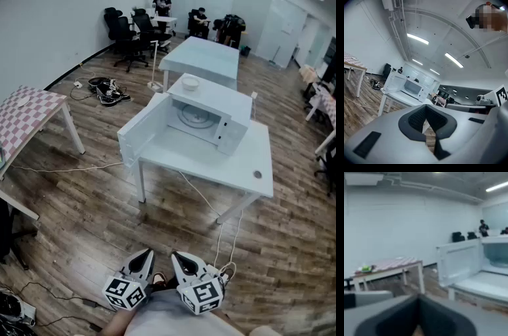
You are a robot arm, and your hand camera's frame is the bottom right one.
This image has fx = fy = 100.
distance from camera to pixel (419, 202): 3.44 m.
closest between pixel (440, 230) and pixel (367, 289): Pixel (367, 289).
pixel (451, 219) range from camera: 4.25 m.
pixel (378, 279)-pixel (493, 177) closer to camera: Pixel (378, 279).
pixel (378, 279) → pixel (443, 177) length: 4.65 m.
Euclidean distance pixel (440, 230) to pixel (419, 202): 1.38 m.
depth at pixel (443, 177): 3.64 m.
